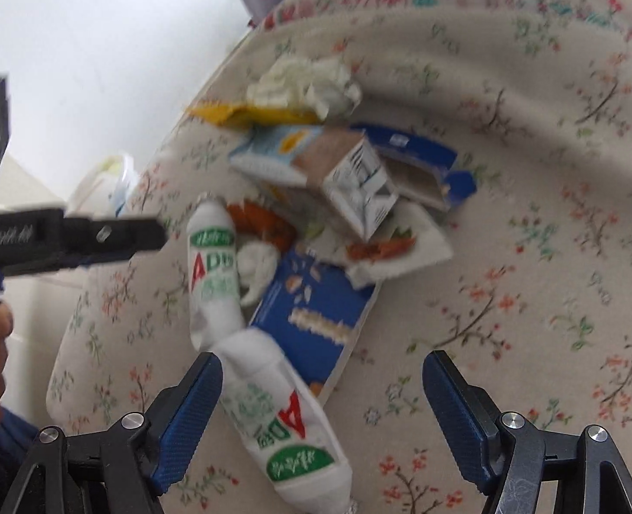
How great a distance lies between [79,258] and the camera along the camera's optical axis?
0.105 m

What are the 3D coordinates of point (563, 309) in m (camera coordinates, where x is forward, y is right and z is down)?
(0.154, 0.180, 0.037)

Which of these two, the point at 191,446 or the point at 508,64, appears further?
the point at 508,64

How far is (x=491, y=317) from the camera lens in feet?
0.566

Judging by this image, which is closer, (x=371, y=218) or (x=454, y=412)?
(x=454, y=412)

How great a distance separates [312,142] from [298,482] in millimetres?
185

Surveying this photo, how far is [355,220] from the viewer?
149 millimetres

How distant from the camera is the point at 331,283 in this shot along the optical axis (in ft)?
0.596

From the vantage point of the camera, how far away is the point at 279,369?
0.144m

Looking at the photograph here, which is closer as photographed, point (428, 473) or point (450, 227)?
point (428, 473)

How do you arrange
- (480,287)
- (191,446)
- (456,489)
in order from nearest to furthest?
(191,446)
(456,489)
(480,287)

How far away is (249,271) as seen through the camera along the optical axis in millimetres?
194

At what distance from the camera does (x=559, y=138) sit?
150 mm

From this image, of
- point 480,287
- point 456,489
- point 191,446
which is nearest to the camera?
point 191,446

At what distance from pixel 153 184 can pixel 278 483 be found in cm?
30.3

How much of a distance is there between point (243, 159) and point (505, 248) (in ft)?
0.660

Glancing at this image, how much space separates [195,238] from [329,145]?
0.371ft

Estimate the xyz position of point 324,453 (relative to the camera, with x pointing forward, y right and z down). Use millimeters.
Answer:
(127, 3, 101)

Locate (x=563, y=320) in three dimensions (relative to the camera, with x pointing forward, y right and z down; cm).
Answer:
(15.1, 17.7, 4.5)

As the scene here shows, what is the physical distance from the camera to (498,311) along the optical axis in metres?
0.173

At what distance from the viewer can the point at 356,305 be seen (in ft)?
0.579

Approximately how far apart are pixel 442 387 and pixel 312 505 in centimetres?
10.9

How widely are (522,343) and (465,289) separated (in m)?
0.058
